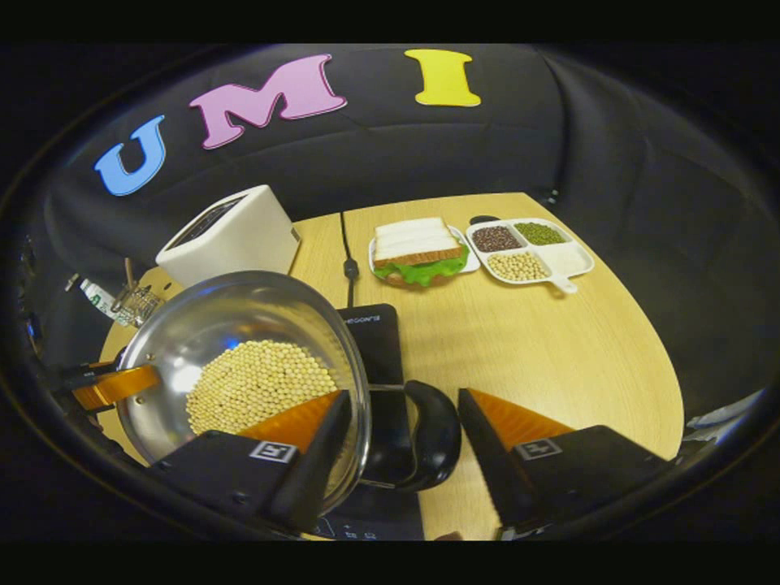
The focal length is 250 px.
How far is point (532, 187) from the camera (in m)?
0.51
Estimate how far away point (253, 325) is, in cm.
20.8
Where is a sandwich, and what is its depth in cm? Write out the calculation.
Pixel: (421, 254)
Edges: (374, 255), (468, 249)
Apparent size = sqrt((468 - 374)**2 + (255 - 249)**2) = 94 px
True size ~ 10.9 cm
Distance = focal length * true size / apparent size = 250 * 10.9 / 94 = 29.0 cm
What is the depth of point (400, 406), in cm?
17.0
